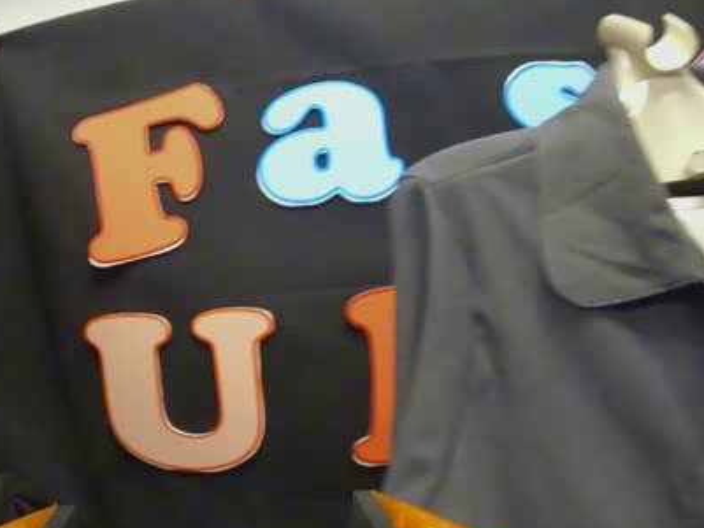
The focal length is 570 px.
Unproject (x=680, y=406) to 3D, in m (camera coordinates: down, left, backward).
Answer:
(0.080, -0.177, -0.258)

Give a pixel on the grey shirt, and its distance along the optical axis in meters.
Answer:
(639, 393), 0.262 meters

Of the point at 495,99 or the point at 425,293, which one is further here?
the point at 495,99

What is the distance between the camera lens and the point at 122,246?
3.042 feet

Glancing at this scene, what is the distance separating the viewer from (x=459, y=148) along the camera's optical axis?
1.098 ft

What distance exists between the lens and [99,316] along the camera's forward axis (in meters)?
0.927

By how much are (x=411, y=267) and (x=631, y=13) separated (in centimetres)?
100.3

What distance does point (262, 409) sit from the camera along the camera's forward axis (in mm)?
930

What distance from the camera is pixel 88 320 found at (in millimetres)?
926

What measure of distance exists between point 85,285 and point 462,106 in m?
0.748

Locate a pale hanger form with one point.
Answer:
[683,113]

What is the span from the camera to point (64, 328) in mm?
927

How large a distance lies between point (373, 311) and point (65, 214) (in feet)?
1.883

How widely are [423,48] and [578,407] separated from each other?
866 millimetres

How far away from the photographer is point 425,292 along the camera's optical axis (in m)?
0.308

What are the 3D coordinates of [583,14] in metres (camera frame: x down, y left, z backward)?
(-0.534, -0.475, -0.949)

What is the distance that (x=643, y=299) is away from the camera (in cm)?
27.2

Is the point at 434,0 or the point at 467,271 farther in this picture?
the point at 434,0
